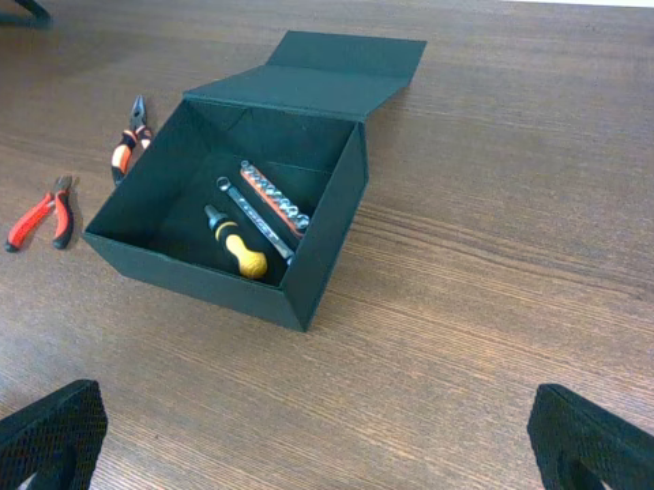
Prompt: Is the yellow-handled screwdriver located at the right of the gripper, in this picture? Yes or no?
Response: no

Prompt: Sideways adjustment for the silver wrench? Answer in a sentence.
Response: Measured left/right from the fingertips, the silver wrench sits 10.2cm to the left.

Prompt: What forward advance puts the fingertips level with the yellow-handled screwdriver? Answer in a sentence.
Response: Depth-wise, along the approach, the yellow-handled screwdriver lies in front of the fingers by 28.3cm.

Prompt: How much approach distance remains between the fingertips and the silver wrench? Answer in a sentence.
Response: The gripper's remaining advance to be level with the silver wrench is 39.1cm.

